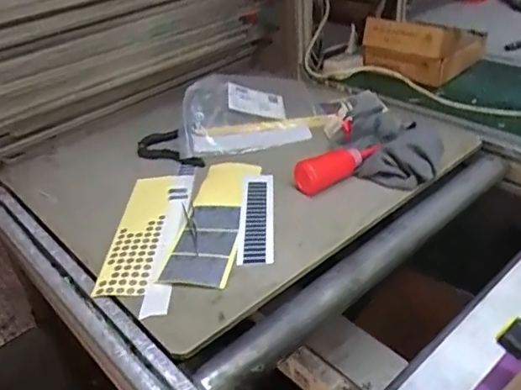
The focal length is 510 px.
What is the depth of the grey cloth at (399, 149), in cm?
81.3
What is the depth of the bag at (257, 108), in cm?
95.1
